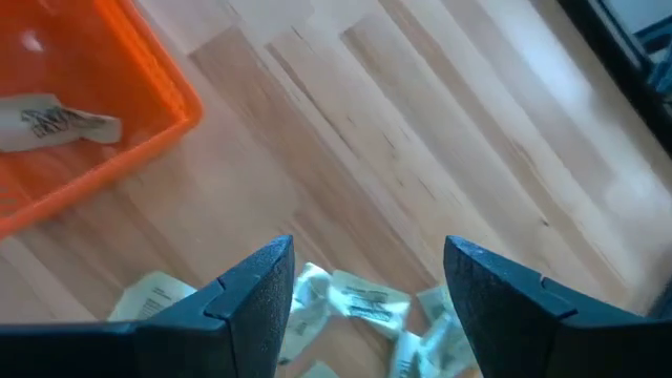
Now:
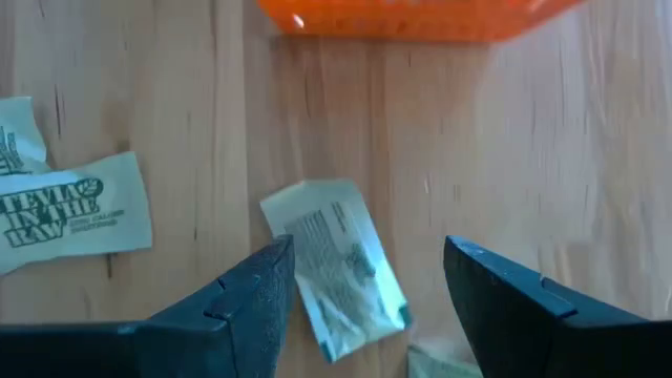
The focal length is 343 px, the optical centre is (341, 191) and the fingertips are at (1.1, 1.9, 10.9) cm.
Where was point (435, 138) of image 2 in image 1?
[184, 211]
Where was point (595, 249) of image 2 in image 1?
[307, 209]
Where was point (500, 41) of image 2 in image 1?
[184, 135]
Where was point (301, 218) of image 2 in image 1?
[142, 310]
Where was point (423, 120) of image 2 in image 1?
[171, 206]
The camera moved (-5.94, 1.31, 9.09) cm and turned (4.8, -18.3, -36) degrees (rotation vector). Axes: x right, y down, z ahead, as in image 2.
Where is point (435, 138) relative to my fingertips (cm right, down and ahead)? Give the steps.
Match in image 1: (184, 211)
Lens distortion: small
Without the rotation = (184, 211) rotated by (-4.8, 18.3, 36) degrees = (305, 179)
Parallax in x = 305 - 435 = -130 px
Pixels from centre = 305 - 341 = -36 px
Depth = (focal length · move right - pixels from centre · move ahead) / parallax = (343 · (-5.94) - (-36) · 9.09) / (-130) = (-2037.42 - (-327.24)) / (-130) = -1710.18 / (-130) = 13.2 cm
Right of the camera = (x - centre x) · depth / focal length = (435 - 341) · 13.2 / 343 = 3.6 cm
Down from the camera = (y - centre y) · depth / focal length = (138 - 191) · 13.2 / 343 = -2.0 cm
Offset = (right, down, depth) - fingertips = (3.6, -2.0, 13.2) - (1.1, 1.9, 10.9) = (2.5, -3.9, 2.3) cm
Between the fingers? no
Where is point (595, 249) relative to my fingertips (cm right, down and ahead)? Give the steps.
Match in image 1: (307, 209)
Lens distortion: small
Without the rotation = (307, 209) rotated by (-4.8, 18.3, 36) degrees = (398, 247)
Parallax in x = 398 - 595 = -197 px
Pixels from centre = 398 - 341 = 57 px
Depth = (focal length · move right - pixels from centre · move ahead) / parallax = (343 · (-5.94) - 57 · 9.09) / (-197) = (-2037.42 - 518.13) / (-197) = -2555.55 / (-197) = 13.0 cm
Right of the camera ≈ 9.8 cm
Down from the camera ≈ 2.2 cm
Offset = (right, down, depth) - fingertips = (9.8, 2.2, 13.0) - (1.1, 1.9, 10.9) = (8.7, 0.3, 2.1) cm
Between the fingers? no
